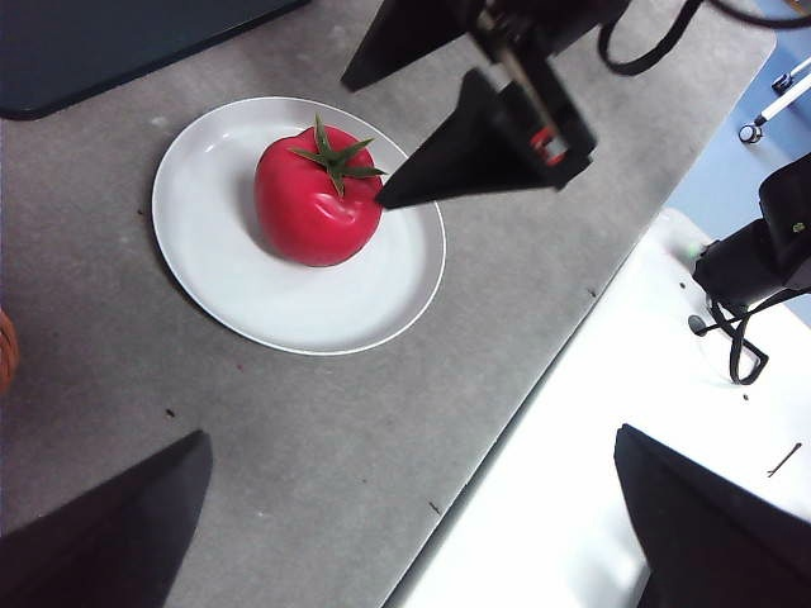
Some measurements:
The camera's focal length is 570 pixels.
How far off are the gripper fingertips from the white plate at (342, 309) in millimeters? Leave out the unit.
254
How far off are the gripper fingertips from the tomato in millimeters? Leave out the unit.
231
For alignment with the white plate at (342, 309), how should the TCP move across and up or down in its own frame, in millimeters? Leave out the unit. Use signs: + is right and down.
-48, 62
